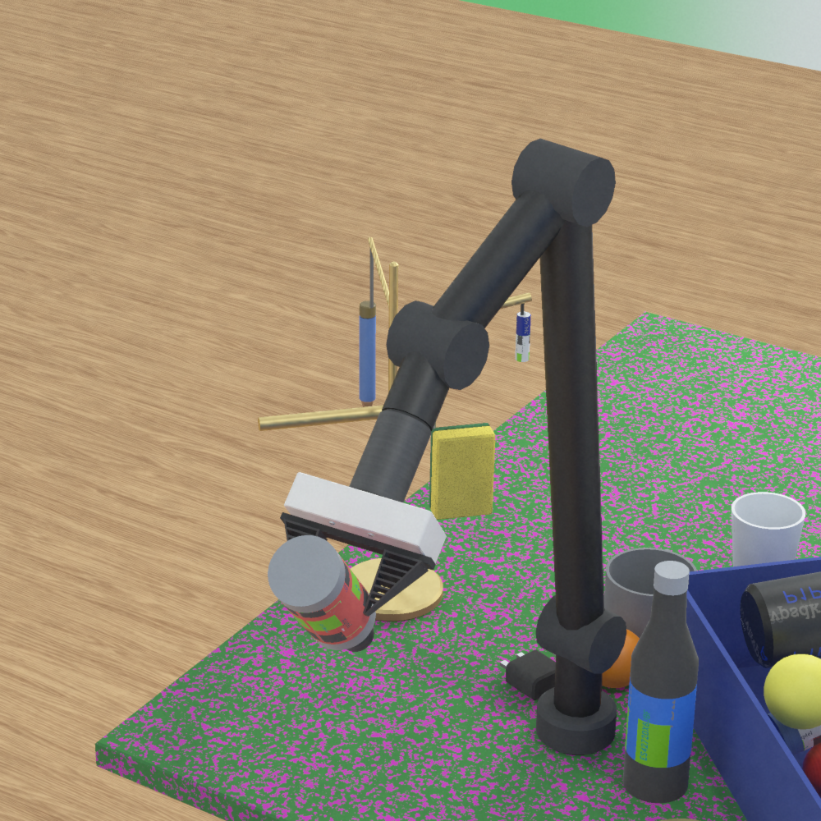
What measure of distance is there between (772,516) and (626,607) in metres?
0.221

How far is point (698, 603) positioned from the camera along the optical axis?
2.146 m

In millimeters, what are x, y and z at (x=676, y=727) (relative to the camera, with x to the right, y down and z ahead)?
(238, 284, 1969)

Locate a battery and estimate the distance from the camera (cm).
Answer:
(523, 337), 220.2 cm

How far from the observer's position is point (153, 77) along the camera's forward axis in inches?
255.80

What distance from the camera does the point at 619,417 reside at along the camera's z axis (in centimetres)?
267.4

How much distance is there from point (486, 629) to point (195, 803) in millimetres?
381

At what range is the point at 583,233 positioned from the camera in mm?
1796

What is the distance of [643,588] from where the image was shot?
2257mm

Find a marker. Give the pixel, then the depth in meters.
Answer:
[367,353], 2.283 meters

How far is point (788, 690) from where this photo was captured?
1934mm

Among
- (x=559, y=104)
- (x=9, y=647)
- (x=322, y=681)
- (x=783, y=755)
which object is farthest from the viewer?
(x=559, y=104)

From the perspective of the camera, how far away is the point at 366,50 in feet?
22.122

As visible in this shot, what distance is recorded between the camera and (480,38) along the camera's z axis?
22.516ft

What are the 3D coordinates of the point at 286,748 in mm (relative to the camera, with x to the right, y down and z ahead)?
(-117, 318, 2073)

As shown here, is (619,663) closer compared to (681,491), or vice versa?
(619,663)

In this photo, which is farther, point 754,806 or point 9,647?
point 9,647

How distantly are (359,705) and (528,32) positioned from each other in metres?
5.024

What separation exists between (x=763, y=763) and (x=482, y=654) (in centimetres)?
37.8
